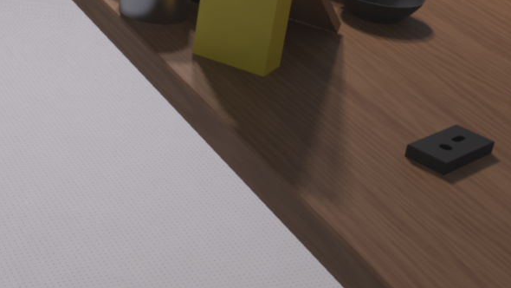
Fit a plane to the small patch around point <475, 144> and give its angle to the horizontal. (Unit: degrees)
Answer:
1
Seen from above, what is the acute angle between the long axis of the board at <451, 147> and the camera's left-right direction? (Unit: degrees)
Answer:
48
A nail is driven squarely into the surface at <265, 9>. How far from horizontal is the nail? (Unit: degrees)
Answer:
0
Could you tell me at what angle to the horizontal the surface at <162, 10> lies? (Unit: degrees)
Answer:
87
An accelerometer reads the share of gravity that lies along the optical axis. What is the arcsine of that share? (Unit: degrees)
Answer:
25
